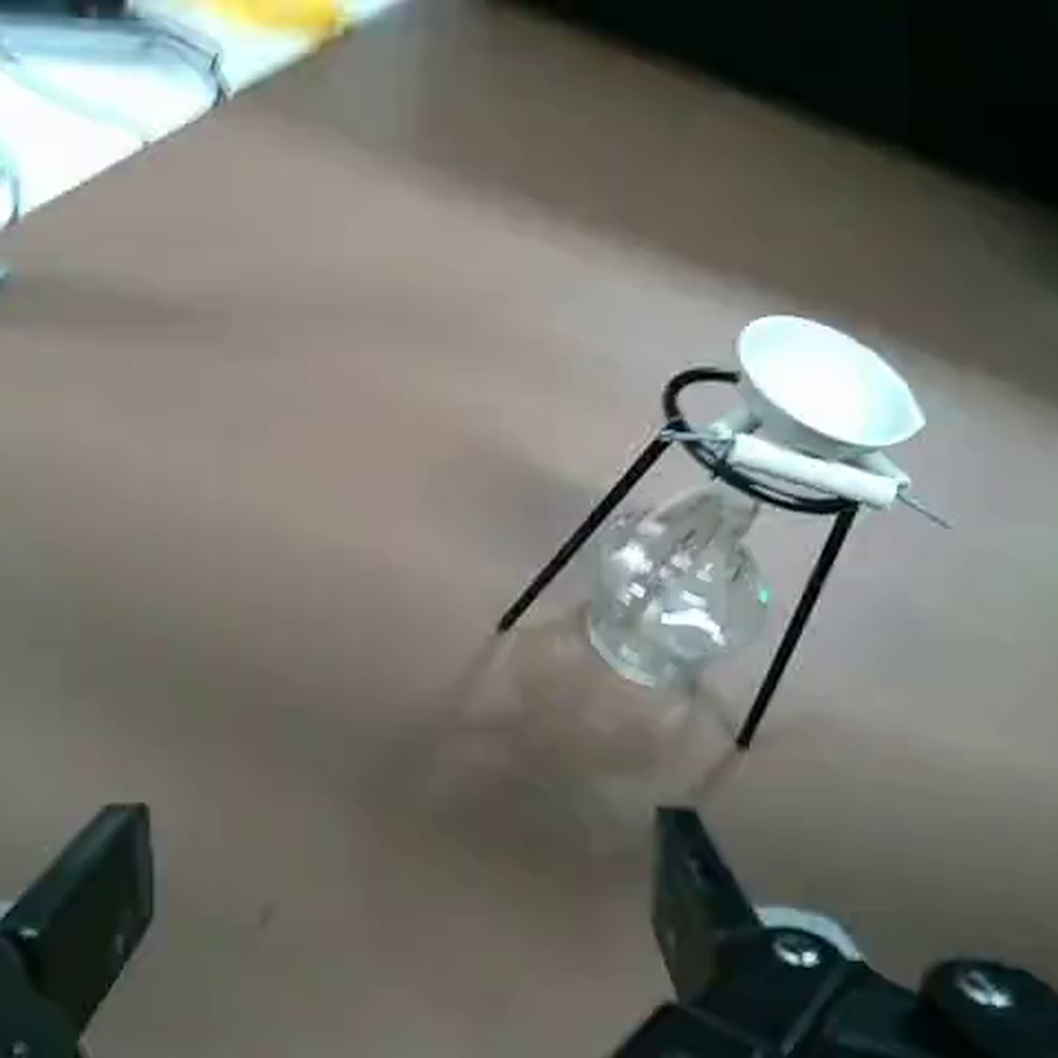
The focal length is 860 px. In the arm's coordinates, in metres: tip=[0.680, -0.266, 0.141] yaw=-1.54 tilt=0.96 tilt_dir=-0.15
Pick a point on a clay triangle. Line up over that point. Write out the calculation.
Clay triangle: pixel (807, 461)
Where the gripper would land: (311, 1042)
Gap right in the image ≈ 0.124 m
Gap up in the image ≈ 0.141 m
Image right, in the arm's axes = (cos(yaw), sin(yaw)) = (cos(-1.54), sin(-1.54)) = (0.031, -1.000)
Image up, in the arm's axes = (-sin(yaw), cos(yaw)) = (1.000, 0.031)
Move = gap right * image right + gap up * image up = 0.124 * (0.031, -1.000) + 0.141 * (1.000, 0.031) = (0.145, -0.120) m
Goal = tip + move = (0.680, -0.266) + (0.145, -0.120) = (0.825, -0.386) m
Length of the move = sqrt(0.145^2 + (-0.120)^2) = 0.188 m
Lined up already (within 0.02 m)? 0.188 >= 0.02, so no
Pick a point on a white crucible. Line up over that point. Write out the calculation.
White crucible: pixel (825, 386)
Where the gripper would land: (311, 1042)
Gap right in the image ≈ 0.131 m
Gap up in the image ≈ 0.166 m
Image right, in the arm's axes = (cos(yaw), sin(yaw)) = (cos(-1.54), sin(-1.54)) = (0.031, -1.000)
Image up, in the arm's axes = (-sin(yaw), cos(yaw)) = (1.000, 0.031)
Move = gap right * image right + gap up * image up = 0.131 * (0.031, -1.000) + 0.166 * (1.000, 0.031) = (0.170, -0.126) m
Goal = tip + move = (0.680, -0.266) + (0.170, -0.126) = (0.850, -0.392) m
Length of the move = sqrt(0.170^2 + (-0.126)^2) = 0.212 m
Lined up already (within 0.02 m)? 0.212 >= 0.02, so no
